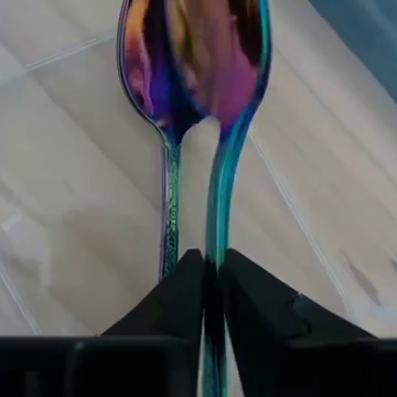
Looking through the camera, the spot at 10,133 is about 14 cm away.
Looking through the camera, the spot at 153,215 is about 15 cm away.
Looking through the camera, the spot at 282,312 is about 7 cm away.
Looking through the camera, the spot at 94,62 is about 15 cm away.
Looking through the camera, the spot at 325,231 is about 17 cm away.
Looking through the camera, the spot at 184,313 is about 7 cm away.
